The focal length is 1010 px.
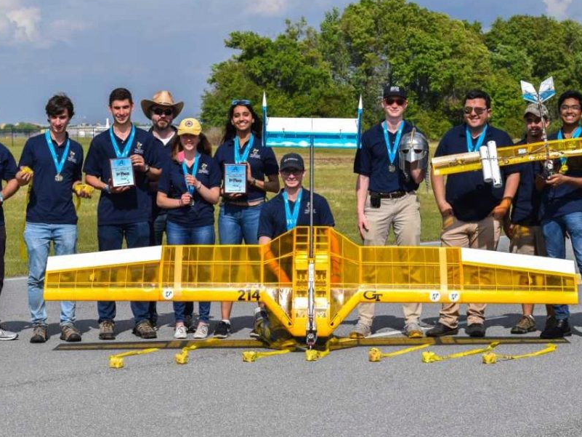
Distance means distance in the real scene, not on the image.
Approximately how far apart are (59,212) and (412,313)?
3.43m

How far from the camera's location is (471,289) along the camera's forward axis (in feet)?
28.8

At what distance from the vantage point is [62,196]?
9532 millimetres

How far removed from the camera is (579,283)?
13.1 m

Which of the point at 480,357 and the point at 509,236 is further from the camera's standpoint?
the point at 509,236

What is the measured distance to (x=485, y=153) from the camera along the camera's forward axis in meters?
8.85

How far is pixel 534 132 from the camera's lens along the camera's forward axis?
952 centimetres

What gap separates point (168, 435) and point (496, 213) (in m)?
4.36

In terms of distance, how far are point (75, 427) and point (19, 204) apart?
2706 cm

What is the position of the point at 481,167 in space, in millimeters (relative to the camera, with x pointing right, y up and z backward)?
(1715, 458, -9067)

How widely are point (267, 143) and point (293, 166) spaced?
62 cm

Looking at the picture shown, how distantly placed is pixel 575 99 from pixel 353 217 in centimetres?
1565

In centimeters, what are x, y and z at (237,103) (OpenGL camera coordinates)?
(-51, 109, -966)

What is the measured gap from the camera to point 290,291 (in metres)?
8.73

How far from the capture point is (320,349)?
28.7 ft

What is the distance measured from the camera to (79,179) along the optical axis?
31.4ft

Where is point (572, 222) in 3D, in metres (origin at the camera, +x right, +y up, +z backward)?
(2.53, -0.03, -9.04)

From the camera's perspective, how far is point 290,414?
667 centimetres

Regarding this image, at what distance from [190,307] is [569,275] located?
12.4 feet
